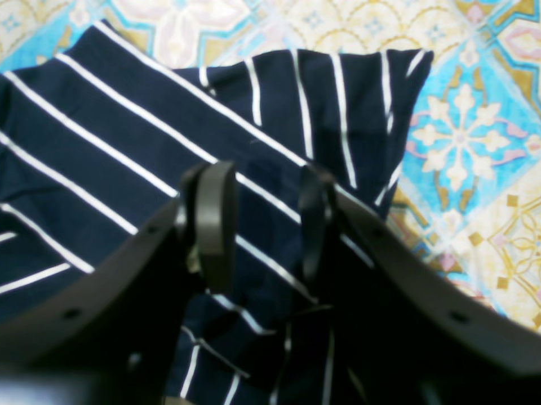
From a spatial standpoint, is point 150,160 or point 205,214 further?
point 150,160

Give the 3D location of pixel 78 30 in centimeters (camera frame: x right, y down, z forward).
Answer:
(-11.7, -10.5, 18.4)

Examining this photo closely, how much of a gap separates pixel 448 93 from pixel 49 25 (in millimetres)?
250

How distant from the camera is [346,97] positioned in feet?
0.602

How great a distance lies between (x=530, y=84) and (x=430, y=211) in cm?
10.6

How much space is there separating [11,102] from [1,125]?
0.015m

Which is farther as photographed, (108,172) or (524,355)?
(108,172)

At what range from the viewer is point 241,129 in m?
0.179

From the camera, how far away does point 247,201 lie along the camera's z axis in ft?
0.588

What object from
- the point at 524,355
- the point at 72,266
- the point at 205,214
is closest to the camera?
the point at 524,355

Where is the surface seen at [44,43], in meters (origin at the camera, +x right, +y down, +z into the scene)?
(-0.138, -0.097, 0.183)

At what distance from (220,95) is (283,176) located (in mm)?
60

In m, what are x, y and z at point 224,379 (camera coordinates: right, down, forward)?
(-0.023, 0.090, 0.155)

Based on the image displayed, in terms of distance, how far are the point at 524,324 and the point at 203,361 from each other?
0.202 meters

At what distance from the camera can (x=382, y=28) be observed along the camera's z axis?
7.70 inches

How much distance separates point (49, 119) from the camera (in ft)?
0.570

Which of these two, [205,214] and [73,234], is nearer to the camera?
[205,214]

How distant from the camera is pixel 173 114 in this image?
6.97 inches

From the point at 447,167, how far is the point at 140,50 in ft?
0.664

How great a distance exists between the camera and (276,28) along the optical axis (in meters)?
0.191

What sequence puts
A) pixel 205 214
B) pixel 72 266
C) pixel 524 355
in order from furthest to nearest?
pixel 72 266
pixel 205 214
pixel 524 355

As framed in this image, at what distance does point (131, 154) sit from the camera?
0.569 feet

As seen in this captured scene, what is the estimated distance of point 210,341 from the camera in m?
0.154
